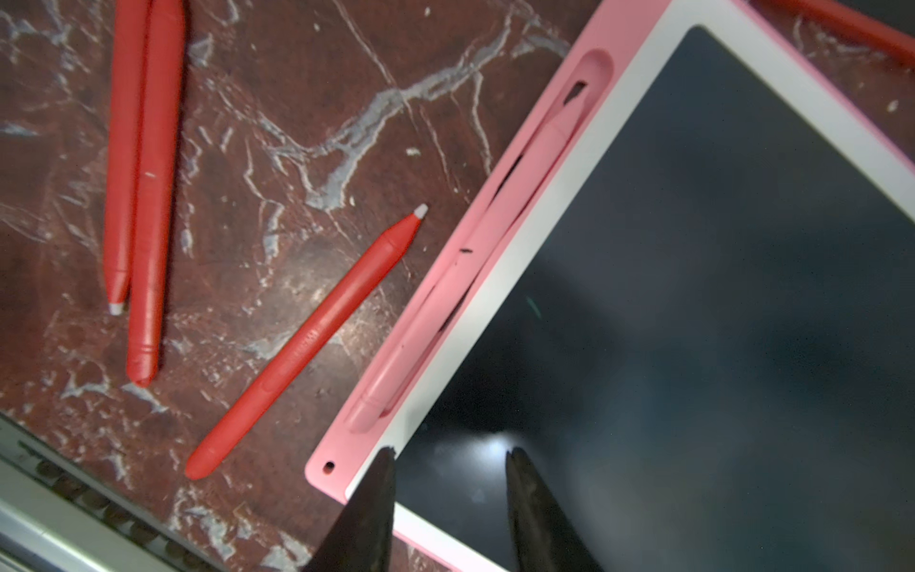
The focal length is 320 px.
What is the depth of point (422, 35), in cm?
9.3
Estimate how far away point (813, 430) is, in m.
0.111
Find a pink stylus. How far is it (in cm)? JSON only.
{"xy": [548, 146], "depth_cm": 9.4}
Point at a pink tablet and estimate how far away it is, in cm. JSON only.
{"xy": [659, 316], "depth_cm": 10.3}
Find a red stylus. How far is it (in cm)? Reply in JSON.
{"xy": [386, 251], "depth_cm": 9.9}
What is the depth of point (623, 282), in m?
0.101
